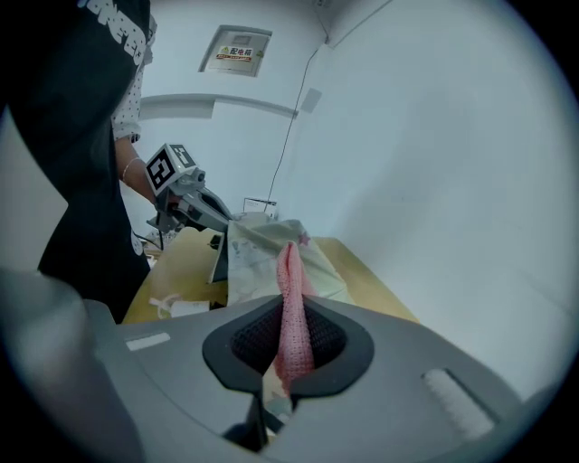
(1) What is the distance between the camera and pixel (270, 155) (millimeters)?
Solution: 1048
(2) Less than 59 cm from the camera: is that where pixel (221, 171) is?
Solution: No
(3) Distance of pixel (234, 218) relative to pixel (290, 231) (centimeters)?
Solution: 13.2
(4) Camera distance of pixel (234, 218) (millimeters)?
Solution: 275
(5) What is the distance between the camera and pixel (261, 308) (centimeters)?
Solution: 7.9
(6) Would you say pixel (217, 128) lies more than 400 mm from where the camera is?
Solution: Yes
